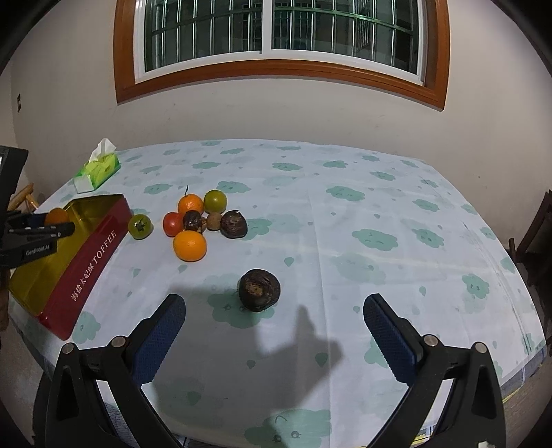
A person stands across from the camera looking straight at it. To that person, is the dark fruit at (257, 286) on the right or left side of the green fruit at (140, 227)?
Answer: Left.
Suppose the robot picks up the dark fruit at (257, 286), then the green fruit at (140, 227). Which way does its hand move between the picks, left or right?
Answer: Left.
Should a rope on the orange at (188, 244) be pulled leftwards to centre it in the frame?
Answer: No.
